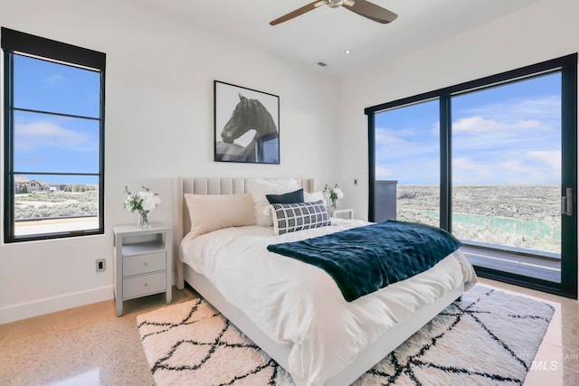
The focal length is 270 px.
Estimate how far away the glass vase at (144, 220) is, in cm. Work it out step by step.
Edge pixels: (143, 210), (143, 228)
Physical size: about 16.8 cm
Size in the image = 228 - 210 = 18 px
Distance from the camera = focal length * physical size / size in the image = 270 * 16.8 / 18 = 252.0 cm
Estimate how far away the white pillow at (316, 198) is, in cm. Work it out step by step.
Edge pixels: (304, 199), (325, 199)
Physical size: about 25.8 cm
Size in the image = 325 - 304 = 21 px
Distance from the camera = focal length * physical size / size in the image = 270 * 25.8 / 21 = 331.7 cm
